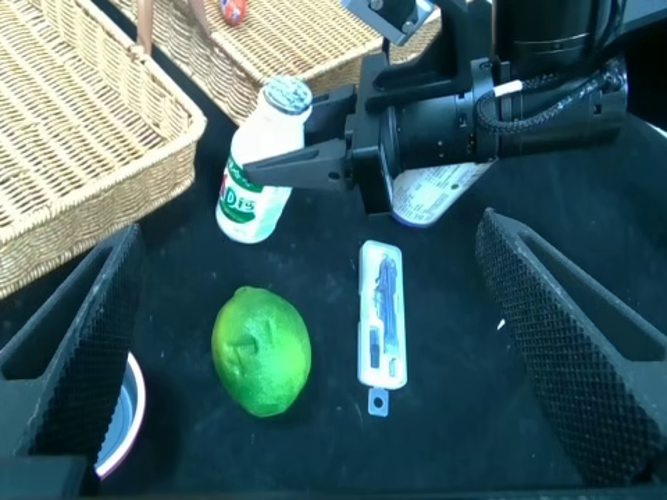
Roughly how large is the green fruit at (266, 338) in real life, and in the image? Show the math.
True size: about 7.0 cm
Opposite edges: (236, 399), (286, 300)
Apparent size = sqrt((286 - 236)^2 + (399 - 300)^2) = 111 px
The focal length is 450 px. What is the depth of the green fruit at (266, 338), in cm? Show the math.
Depth = focal length * true size / apparent size = 450 * 7.0 / 111 = 28.4 cm
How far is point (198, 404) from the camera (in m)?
0.306
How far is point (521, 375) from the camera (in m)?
0.382
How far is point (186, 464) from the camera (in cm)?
28.5
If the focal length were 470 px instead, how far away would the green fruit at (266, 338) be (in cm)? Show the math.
Depth = focal length * true size / apparent size = 470 * 7.0 / 111 = 29.6 cm
